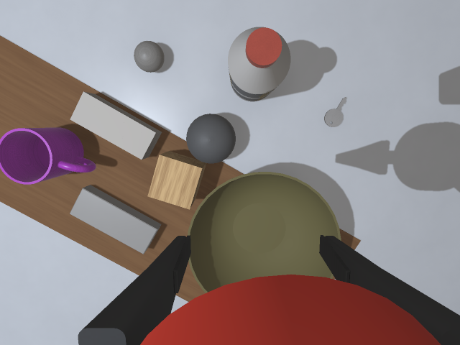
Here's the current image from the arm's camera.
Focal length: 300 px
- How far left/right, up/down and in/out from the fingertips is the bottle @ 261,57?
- Right by 1.3 cm; up by 11.1 cm; forward by 12.4 cm.
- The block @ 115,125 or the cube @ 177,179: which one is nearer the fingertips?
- The cube.
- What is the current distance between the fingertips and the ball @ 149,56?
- 32.2 cm.
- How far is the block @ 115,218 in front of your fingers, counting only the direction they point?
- 27.3 cm.
